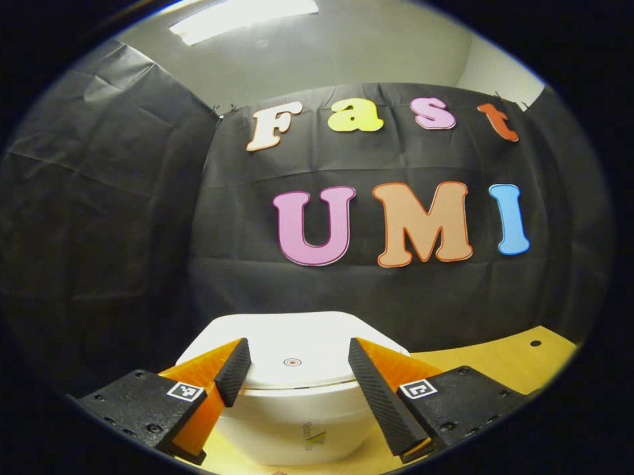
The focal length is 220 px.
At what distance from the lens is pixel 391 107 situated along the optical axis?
659 mm

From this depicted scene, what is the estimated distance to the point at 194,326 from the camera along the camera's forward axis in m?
0.769

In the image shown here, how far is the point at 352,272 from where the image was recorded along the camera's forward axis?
24.86 inches

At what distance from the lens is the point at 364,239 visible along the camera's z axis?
2.055 feet

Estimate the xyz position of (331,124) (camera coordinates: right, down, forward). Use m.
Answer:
(0.070, -0.511, 0.718)

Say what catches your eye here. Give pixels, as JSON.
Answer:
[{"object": "shut bin", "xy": [298, 421]}]

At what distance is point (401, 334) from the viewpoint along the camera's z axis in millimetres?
577

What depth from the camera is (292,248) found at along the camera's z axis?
2.264 ft

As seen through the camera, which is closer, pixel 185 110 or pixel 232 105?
pixel 185 110

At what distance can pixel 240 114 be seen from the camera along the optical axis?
2.871 ft

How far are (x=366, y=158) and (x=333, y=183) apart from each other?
0.157m

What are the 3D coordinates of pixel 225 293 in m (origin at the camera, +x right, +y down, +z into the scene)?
(-0.363, 0.259, 0.750)

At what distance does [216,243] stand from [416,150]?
0.863 m

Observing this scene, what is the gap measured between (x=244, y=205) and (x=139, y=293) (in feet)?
1.806

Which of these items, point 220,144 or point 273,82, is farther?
point 273,82

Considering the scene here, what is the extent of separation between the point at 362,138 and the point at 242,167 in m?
0.501

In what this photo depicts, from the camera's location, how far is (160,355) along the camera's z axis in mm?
512

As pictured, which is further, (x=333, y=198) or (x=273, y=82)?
(x=273, y=82)
